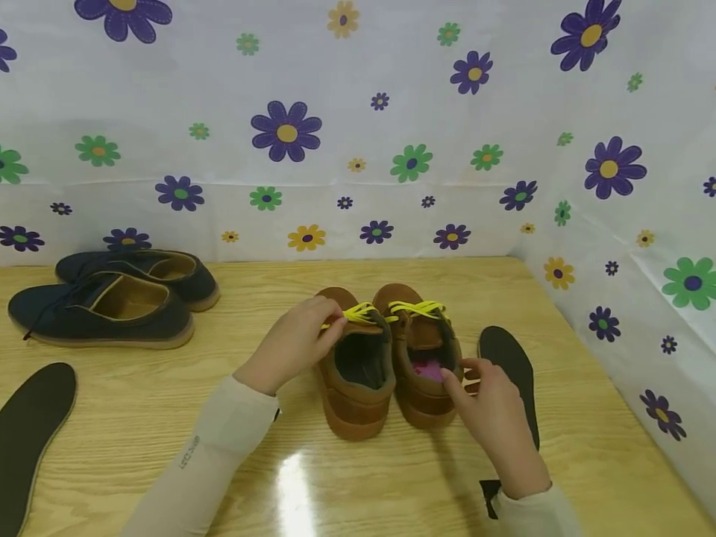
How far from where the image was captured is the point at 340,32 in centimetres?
46.3

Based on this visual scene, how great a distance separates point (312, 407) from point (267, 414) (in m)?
0.169

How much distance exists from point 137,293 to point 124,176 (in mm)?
190

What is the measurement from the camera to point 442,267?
2.514 feet

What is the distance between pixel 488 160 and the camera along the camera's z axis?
644 millimetres

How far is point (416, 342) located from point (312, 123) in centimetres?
36.9

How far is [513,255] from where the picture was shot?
81.7cm

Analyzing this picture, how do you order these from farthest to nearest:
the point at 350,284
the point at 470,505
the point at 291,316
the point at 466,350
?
the point at 350,284 → the point at 466,350 → the point at 470,505 → the point at 291,316

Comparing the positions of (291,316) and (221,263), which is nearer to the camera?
(291,316)

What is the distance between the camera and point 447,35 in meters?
0.499

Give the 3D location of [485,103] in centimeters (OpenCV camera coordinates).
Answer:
(18.7, -27.1, 57.0)

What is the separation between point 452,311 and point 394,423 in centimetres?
25.3

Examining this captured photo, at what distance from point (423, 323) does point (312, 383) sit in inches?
7.25

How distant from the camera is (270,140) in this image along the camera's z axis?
0.538m

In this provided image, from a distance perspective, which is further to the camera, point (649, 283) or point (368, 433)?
point (649, 283)

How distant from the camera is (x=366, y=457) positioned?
47.9cm

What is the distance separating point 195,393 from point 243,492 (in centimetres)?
15.4

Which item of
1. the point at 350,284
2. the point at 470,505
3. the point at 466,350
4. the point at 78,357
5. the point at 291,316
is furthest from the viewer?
the point at 350,284

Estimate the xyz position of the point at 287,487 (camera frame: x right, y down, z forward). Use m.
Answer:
(-0.081, 0.279, 0.435)

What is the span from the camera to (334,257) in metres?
0.737

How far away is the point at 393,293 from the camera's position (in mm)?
619

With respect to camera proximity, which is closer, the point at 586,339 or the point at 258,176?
the point at 258,176

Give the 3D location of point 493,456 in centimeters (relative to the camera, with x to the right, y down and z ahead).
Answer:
(12.9, 19.8, 36.8)
